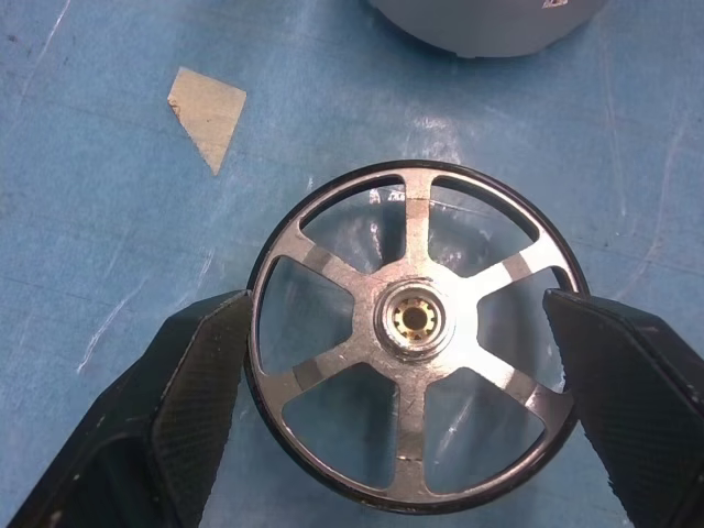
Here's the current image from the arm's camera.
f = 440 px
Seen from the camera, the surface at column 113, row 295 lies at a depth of 0.130 metres.
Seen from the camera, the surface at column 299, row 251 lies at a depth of 0.108 metres.
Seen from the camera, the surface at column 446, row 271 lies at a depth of 0.104 metres.
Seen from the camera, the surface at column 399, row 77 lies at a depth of 0.142 metres.
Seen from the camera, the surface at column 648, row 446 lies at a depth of 0.065 metres.
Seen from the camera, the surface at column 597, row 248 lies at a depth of 0.135 metres.
